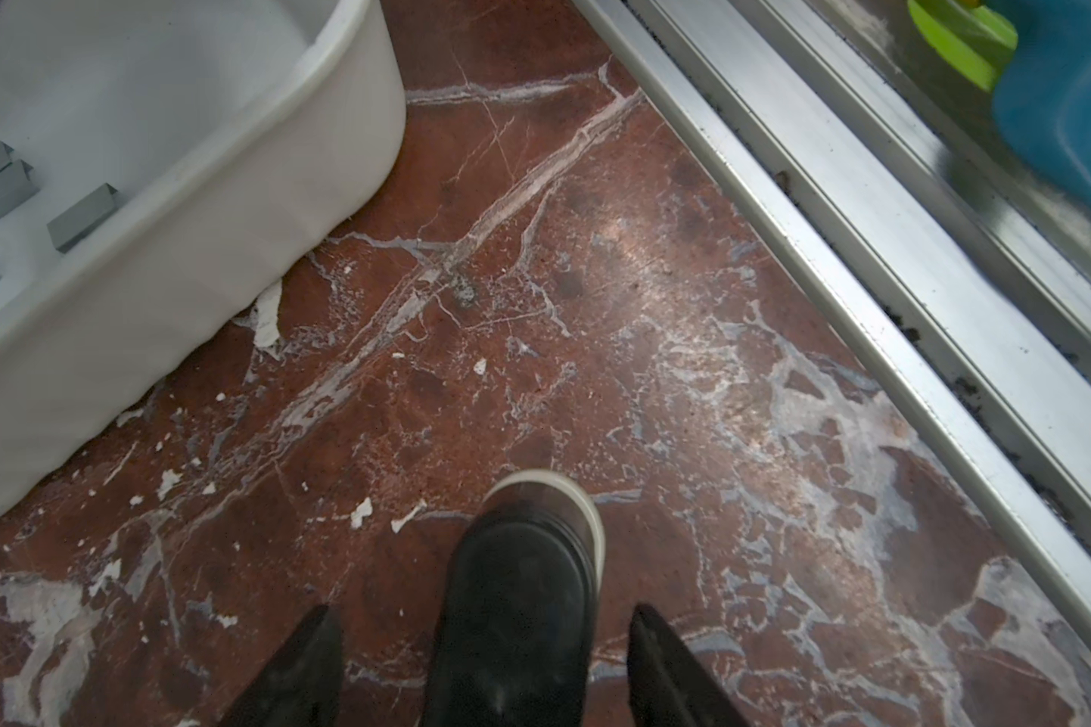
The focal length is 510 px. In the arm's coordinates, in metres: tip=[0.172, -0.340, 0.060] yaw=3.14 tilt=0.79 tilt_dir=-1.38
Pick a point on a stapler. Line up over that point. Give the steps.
Stapler: at (519, 675)
Going straight down, the gripper lands at: (480, 636)
Gap right in the image: about 0.008 m
Gap up in the image: about -0.005 m
Image right, in the arm's axes = (cos(yaw), sin(yaw)) = (cos(3.14), sin(3.14)) = (-1.000, 0.002)
Image up, in the arm's axes = (-sin(yaw), cos(yaw)) = (-0.002, -1.000)
Move = gap right * image right + gap up * image up = 0.008 * (-1.000, 0.002) + (-0.005) * (-0.002, -1.000) = (-0.008, 0.005) m
New position = tip + move = (0.172, -0.340) + (-0.008, 0.005) = (0.164, -0.335) m
Length of the move = sqrt((-0.008)^2 + 0.005^2) = 0.009 m
Lined up to begin with (within 0.02 m)? 0.009 < 0.02, so yes
